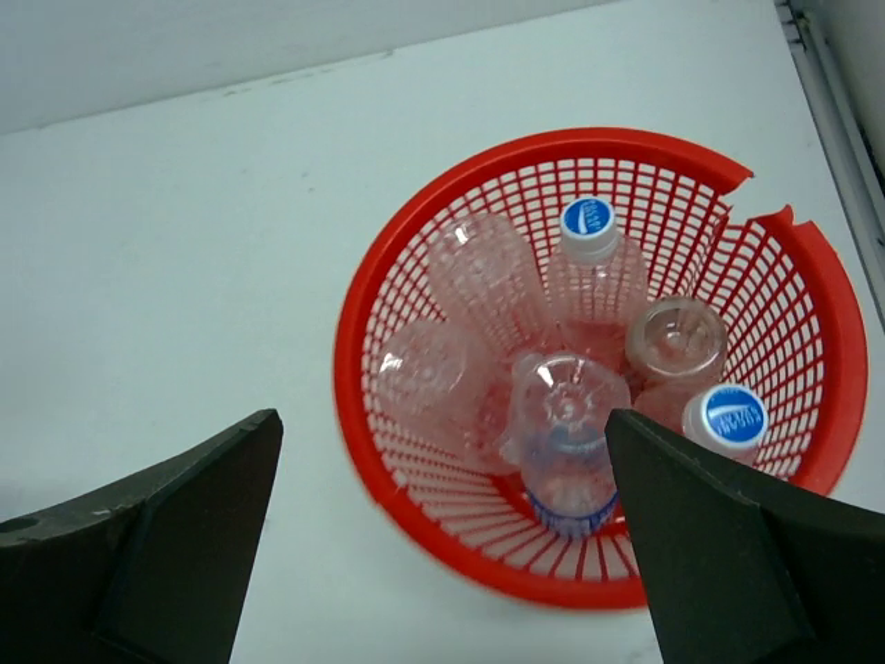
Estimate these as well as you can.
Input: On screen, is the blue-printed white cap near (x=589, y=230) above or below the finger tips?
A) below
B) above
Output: B
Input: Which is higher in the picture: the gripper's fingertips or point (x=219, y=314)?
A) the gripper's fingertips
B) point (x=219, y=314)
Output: B
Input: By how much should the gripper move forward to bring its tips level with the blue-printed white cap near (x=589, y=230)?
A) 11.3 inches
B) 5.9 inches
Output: B
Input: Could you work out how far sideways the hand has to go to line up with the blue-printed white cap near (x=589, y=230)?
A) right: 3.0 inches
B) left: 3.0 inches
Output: A
